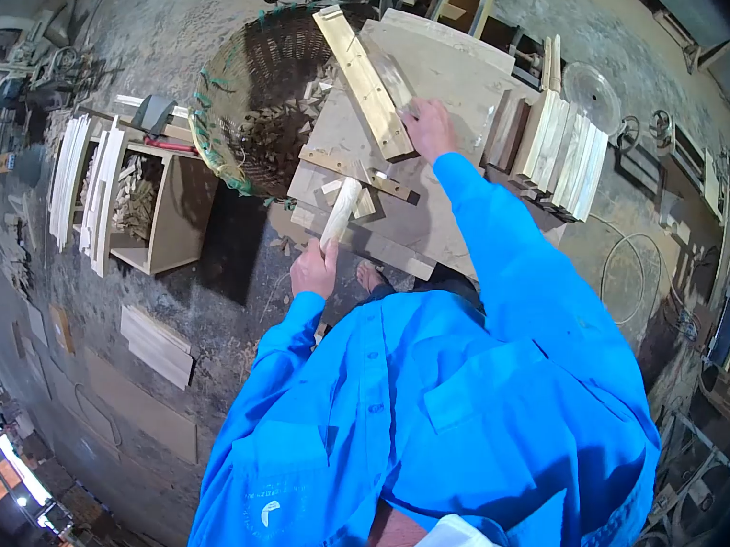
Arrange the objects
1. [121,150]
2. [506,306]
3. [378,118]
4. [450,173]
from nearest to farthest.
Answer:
[506,306] → [450,173] → [378,118] → [121,150]

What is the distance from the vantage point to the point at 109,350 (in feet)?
5.836

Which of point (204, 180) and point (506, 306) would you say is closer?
point (506, 306)

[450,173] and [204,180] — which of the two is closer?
[450,173]

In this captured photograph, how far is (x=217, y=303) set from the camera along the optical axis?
1.587 meters

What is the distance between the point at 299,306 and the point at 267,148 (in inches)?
39.97

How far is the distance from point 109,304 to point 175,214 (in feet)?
4.220

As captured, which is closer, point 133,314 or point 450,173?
point 450,173

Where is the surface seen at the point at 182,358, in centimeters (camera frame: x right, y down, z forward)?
(-126.3, 59.9, 171.0)

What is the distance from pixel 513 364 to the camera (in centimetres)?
23.4

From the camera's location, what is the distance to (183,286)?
158.9 cm

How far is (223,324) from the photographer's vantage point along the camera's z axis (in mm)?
1614

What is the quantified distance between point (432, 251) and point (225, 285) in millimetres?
1331

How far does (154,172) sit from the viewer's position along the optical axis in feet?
4.060

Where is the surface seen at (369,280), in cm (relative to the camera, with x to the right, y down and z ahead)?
(2.0, 3.3, 144.8)

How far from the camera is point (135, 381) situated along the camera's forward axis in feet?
6.044

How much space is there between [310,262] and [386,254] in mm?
167

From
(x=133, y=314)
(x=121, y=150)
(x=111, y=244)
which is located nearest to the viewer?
(x=121, y=150)

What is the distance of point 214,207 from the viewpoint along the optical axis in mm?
1397

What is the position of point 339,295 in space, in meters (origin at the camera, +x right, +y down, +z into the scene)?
(-0.132, 0.115, 1.515)

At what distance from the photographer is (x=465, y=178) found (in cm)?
43.7

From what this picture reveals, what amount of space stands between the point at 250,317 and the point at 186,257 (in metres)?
0.502

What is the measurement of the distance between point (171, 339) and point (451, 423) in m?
2.072
